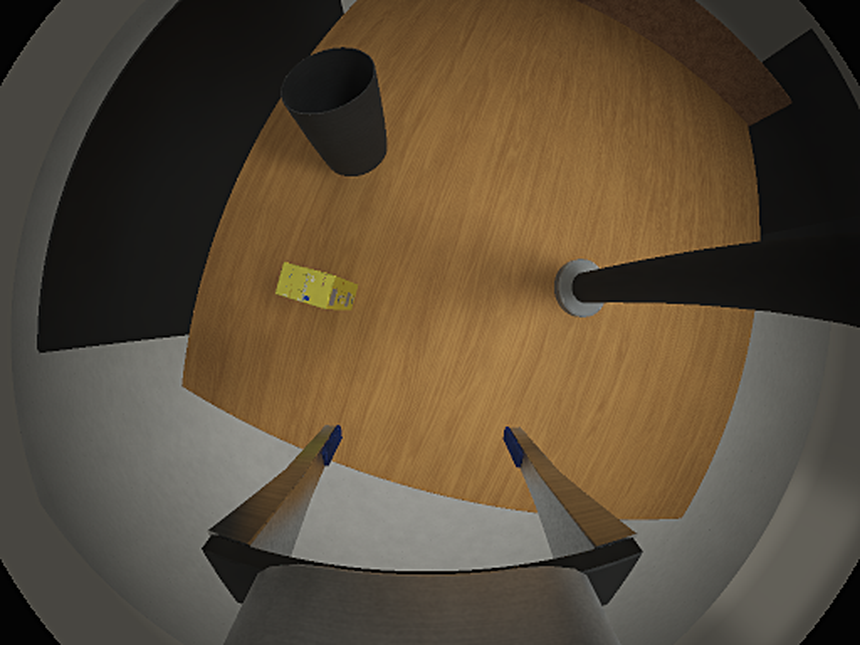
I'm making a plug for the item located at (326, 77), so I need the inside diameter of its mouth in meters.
0.108 m
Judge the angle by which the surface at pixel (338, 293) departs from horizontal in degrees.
89 deg
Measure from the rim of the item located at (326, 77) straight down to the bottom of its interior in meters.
0.171 m
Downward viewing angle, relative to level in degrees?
88 deg
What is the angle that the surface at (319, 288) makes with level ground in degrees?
1 deg
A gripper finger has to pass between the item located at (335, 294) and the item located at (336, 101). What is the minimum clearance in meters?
0.156 m
